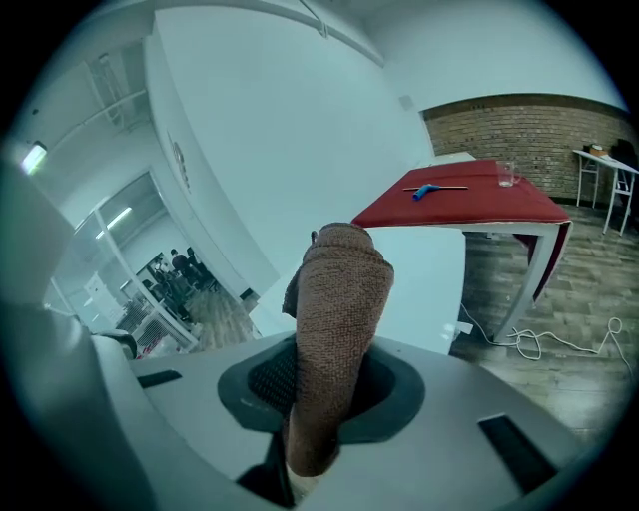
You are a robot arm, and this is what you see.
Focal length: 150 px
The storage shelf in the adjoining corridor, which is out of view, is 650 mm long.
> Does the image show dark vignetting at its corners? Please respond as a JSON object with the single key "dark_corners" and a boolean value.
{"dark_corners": true}
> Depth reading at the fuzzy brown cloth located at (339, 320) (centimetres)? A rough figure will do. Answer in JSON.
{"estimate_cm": 6}
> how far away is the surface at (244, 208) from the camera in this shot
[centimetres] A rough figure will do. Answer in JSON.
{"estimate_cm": 37}
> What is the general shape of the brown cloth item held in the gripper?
A rolled, roughly cylindrical bundle
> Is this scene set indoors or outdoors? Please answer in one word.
Indoors
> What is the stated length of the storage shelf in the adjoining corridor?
650 mm
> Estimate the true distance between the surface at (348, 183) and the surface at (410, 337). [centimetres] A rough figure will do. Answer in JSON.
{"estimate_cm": 69}
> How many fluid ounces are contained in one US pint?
One US pint contains 16 US fluid ounces.
